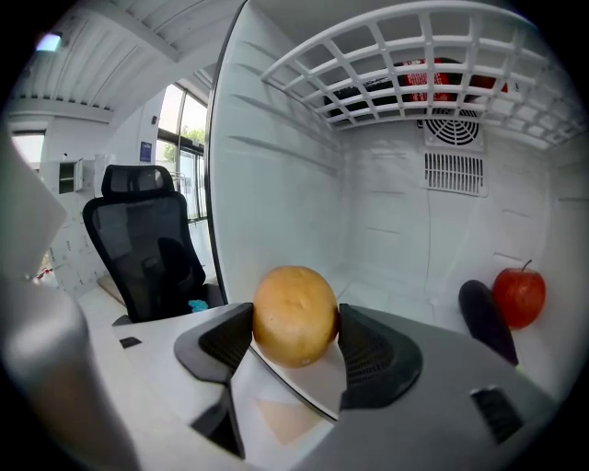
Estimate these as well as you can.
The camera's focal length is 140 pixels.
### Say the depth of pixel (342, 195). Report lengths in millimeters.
Somewhere near 219 mm.

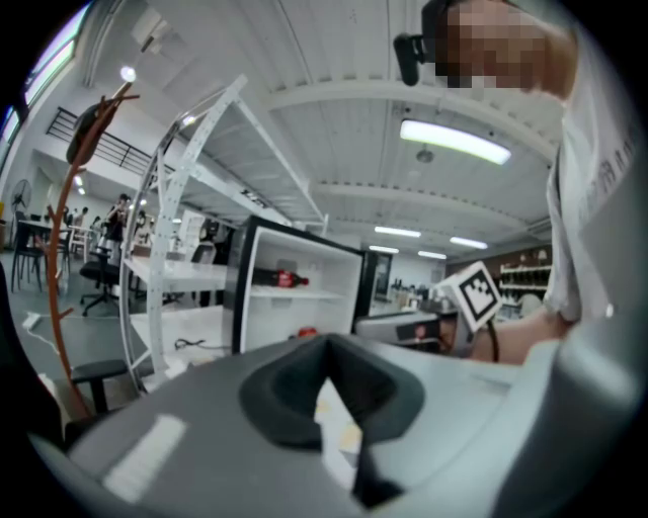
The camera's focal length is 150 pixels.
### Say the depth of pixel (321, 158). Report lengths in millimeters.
Somewhere near 2143 mm.

